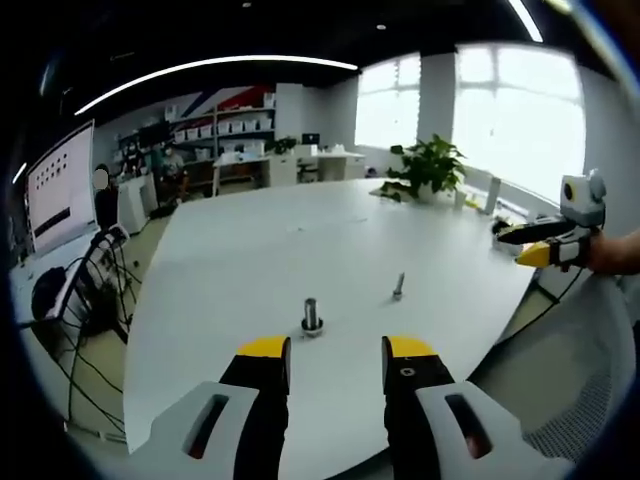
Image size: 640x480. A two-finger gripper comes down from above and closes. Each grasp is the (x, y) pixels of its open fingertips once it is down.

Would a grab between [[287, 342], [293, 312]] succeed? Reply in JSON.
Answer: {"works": false, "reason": "misses"}

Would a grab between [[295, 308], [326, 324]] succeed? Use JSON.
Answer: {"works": true}

